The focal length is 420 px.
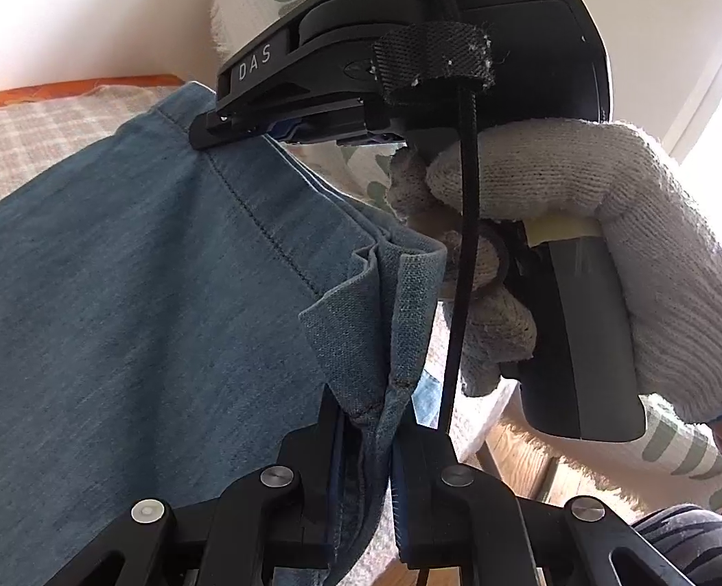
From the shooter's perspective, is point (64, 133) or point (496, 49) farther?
point (64, 133)

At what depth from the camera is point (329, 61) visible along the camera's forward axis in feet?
0.32

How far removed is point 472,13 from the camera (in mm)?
83

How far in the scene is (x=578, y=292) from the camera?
10.1cm

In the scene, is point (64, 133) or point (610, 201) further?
point (64, 133)

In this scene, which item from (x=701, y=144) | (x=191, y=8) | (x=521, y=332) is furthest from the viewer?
(x=701, y=144)

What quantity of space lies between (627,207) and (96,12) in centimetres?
63.8

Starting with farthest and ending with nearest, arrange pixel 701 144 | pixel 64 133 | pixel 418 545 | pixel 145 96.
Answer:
pixel 701 144 > pixel 145 96 > pixel 64 133 > pixel 418 545

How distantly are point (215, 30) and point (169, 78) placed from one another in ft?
0.41

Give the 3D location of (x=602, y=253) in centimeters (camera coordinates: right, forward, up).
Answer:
(6.3, 9.7, 1.0)

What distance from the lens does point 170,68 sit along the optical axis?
0.57 meters

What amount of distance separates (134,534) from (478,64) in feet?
0.35

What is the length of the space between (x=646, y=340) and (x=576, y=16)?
3.31 inches

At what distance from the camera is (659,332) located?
90 mm

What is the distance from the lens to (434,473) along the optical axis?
0.08m

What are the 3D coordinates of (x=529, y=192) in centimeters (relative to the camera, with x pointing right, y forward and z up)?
(4.0, 9.2, 2.4)

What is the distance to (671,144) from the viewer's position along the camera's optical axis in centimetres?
94.1

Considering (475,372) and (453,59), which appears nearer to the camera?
(453,59)

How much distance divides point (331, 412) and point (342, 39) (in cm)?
9.0

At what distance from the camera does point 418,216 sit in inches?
4.95

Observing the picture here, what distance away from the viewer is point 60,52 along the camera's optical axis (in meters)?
0.39

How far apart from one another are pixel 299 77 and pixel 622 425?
0.449ft

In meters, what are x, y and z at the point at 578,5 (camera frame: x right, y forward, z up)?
(0.051, 0.071, 0.067)
